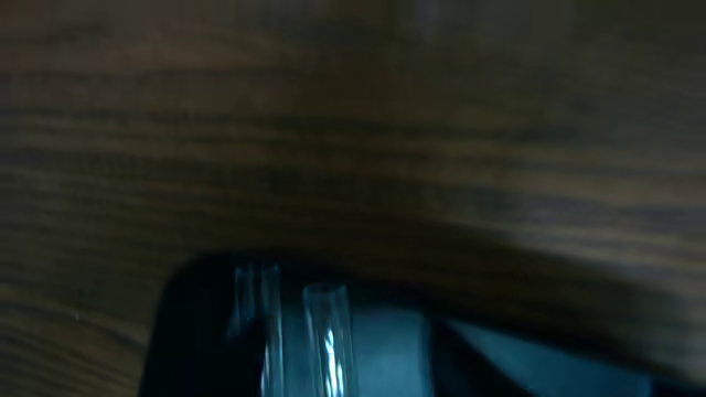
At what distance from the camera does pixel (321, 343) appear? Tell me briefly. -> Around 14.5 centimeters.
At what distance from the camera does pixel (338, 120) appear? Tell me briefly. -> Around 14.4 centimeters.
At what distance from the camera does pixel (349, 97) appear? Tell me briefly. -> Around 14.3 centimeters.
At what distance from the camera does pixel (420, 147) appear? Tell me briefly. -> Around 14.2 centimeters.
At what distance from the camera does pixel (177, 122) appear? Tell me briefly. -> Around 14.8 centimeters.
